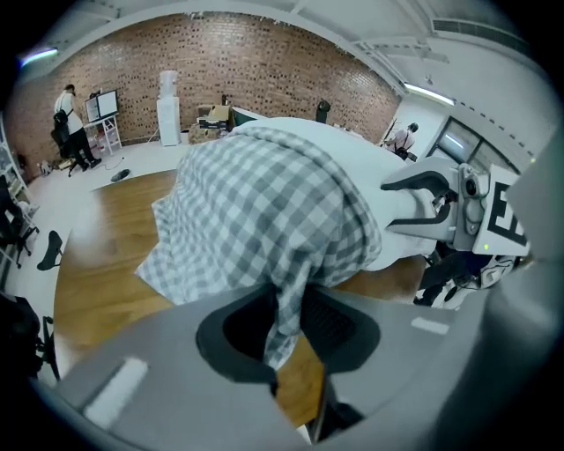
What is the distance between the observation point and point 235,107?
6.044ft

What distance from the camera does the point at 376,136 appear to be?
11.181 ft

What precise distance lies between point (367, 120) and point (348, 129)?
33.14 inches

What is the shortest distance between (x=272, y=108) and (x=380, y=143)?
3574 millimetres

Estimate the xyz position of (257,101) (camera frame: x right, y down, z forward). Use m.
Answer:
(-0.557, -2.284, 2.044)

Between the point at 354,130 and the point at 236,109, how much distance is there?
3146 millimetres

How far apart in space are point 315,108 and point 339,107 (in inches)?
27.71

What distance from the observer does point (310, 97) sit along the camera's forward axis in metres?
2.22

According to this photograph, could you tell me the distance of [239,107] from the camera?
2.03 meters

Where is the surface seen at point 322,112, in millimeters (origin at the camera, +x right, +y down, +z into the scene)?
(543, -1616, 1645)

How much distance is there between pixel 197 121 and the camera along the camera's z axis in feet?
6.04

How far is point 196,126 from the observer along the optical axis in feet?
5.70

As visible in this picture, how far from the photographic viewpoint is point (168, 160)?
1466mm

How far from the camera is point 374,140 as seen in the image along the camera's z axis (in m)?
3.49
